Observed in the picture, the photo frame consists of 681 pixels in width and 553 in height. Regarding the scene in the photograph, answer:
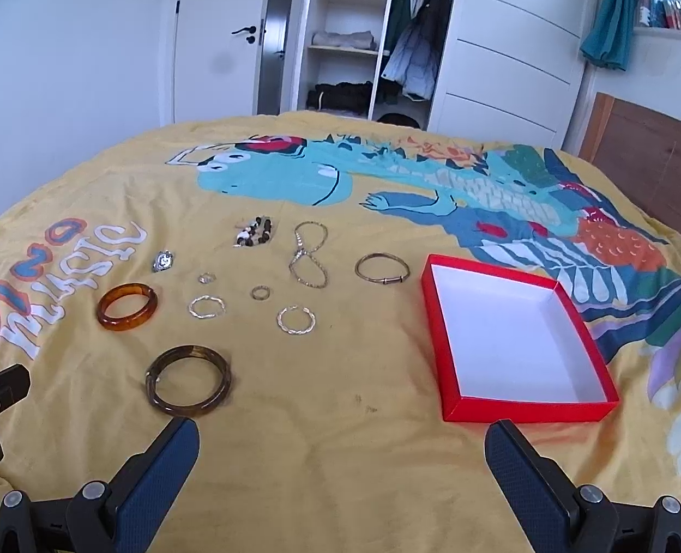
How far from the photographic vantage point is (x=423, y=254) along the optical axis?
1.547 ft

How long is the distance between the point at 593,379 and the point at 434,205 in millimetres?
427

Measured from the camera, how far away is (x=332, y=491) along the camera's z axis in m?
0.20

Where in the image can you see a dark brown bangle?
(188,381)

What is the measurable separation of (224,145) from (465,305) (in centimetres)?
76.6

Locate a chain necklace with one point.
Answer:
(308, 260)

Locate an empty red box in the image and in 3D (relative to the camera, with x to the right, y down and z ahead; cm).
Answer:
(515, 341), at (20.5, 7.1, 35.1)

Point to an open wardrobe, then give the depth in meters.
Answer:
[357,39], 1.411 meters

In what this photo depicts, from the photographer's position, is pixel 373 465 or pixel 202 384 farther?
pixel 202 384

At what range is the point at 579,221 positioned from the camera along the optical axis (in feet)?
2.23

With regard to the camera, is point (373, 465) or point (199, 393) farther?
point (199, 393)

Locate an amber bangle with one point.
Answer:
(127, 307)

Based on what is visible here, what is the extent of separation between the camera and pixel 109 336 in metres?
0.28

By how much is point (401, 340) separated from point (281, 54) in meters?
2.02

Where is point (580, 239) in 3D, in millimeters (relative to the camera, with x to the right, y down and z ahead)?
(540, -103, 619)

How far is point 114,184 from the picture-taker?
0.59m

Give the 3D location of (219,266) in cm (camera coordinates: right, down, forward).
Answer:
(-15.1, -1.6, 40.4)

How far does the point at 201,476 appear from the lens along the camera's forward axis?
0.19 meters

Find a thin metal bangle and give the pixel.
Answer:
[381,268]

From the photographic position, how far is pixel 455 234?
1.731 ft

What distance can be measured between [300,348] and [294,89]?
1.52m

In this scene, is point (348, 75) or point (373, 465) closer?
point (373, 465)

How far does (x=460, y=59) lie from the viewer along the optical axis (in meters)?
1.29
